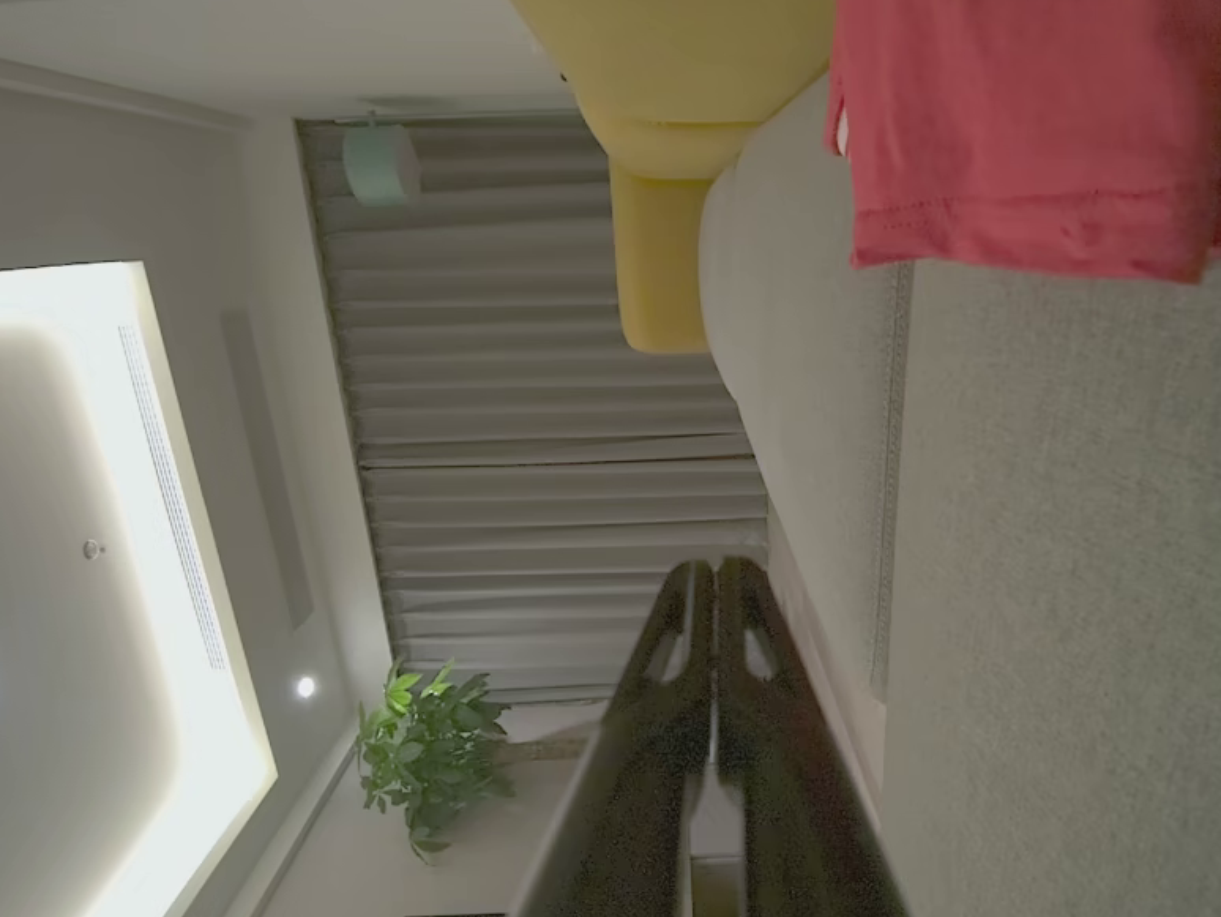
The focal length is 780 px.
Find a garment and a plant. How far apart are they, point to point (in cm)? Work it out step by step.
Garment: pixel (1060, 22), depth ≈ 14.3 cm
Plant: pixel (429, 737), depth ≈ 341.1 cm
Gap in the image plane ≈ 166.3 cm
Depth gap = 341.1 − 14.3 = 326.8 cm
Straight-line distance = √(gap in the image plane² + depth gap²) = √(166.3² + 326.8²) = 366.7 cm
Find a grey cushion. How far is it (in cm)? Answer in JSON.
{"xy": [808, 319], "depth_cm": 66.9}
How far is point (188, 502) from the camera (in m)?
2.97
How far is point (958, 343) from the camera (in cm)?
29.4
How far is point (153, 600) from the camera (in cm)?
293.4
